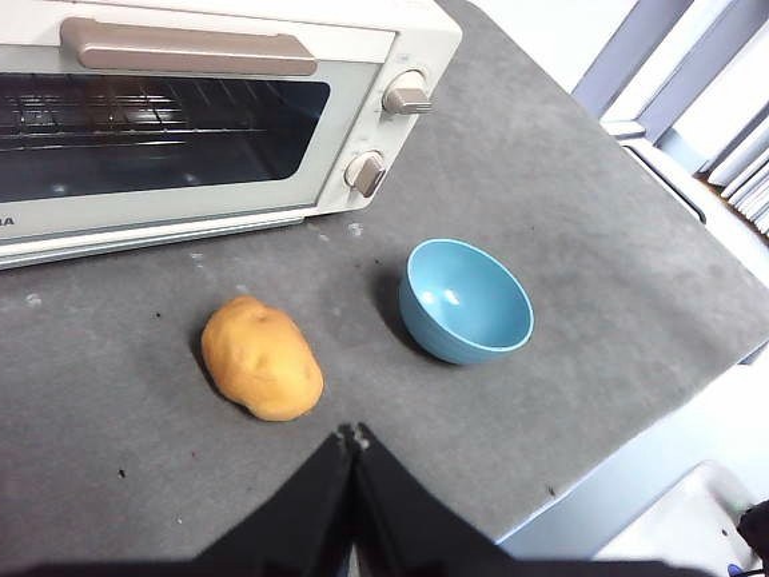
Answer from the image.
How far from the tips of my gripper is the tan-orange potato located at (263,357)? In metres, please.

0.278 m

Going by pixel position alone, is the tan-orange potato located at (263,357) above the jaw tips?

yes

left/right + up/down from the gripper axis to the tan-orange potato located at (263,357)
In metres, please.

left 0.058 m / down 0.089 m

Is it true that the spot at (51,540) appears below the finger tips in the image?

yes

